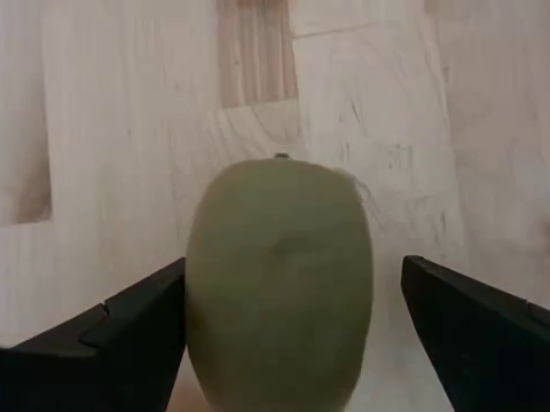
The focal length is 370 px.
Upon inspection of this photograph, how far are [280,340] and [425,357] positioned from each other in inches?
2.36

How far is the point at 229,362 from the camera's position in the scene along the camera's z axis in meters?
0.08

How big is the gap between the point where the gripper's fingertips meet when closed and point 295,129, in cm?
4.8

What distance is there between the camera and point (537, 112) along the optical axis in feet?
0.39

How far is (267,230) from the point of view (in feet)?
0.28

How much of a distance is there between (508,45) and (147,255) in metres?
0.14

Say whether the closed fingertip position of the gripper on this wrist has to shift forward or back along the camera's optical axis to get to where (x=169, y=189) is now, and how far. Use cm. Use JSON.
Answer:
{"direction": "forward", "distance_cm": 1.9}

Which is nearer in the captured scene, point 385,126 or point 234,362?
point 234,362

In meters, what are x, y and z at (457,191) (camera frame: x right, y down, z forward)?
(0.058, -0.005, 0.119)

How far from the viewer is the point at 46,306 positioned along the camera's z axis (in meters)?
0.13

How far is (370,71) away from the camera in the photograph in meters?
0.12

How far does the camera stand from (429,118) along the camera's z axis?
0.399 feet

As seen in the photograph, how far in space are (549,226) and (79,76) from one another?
0.17 meters

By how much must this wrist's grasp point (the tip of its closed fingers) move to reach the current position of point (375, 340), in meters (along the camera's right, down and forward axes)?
(0.025, 0.024, 0.009)

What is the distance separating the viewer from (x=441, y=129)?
121 mm

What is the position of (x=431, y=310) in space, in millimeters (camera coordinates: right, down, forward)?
(38, 26, 92)

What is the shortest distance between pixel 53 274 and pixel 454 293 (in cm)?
13.0

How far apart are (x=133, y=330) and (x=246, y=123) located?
0.08 metres

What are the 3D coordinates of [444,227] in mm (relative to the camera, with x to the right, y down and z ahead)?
(53, 7, 119)

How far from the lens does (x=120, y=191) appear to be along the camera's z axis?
0.428 feet

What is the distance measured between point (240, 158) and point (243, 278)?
0.180 ft

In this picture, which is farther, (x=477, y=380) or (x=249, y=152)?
(x=249, y=152)

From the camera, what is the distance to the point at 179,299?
0.289ft

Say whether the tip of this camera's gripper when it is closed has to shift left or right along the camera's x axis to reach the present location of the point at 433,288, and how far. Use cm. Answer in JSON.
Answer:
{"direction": "right", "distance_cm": 3.2}
